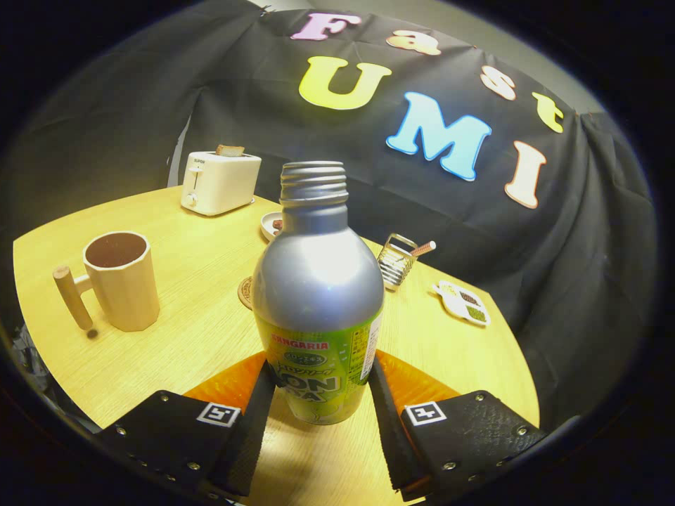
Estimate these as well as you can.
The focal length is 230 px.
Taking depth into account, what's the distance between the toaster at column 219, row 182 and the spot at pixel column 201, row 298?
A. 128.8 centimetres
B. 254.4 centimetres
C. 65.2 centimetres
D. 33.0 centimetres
D

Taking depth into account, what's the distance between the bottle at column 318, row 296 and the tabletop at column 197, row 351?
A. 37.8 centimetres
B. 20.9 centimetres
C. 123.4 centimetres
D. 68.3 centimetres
B

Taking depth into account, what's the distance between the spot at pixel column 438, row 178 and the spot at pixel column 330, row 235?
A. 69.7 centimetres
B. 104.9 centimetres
A

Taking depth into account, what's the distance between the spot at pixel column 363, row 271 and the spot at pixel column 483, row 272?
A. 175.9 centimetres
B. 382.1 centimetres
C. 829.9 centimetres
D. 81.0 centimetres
D

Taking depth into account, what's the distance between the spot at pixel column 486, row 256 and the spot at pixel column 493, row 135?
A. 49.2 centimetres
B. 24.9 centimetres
A

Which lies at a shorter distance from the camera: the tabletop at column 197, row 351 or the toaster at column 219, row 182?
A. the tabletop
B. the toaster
A

